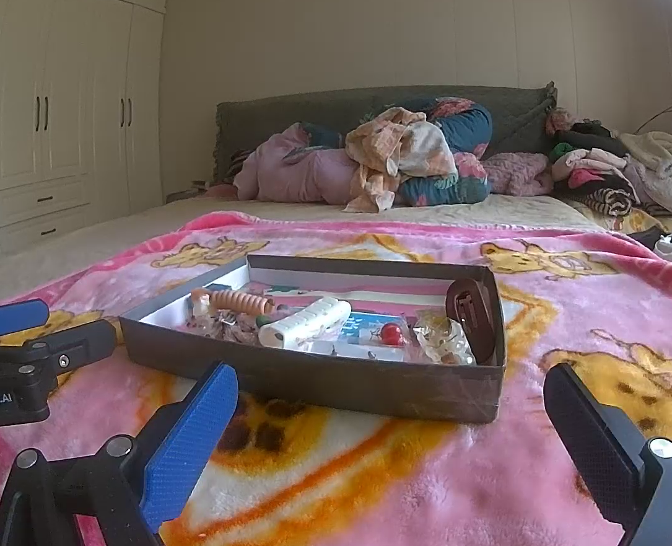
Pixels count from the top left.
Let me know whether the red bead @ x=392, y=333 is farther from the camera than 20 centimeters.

Yes

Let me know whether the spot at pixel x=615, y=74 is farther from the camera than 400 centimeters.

No

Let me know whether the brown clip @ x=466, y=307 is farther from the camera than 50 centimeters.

No

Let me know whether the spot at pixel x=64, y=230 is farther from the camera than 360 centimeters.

No

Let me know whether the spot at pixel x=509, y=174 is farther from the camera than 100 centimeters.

Yes

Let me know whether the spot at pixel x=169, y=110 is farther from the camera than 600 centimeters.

No

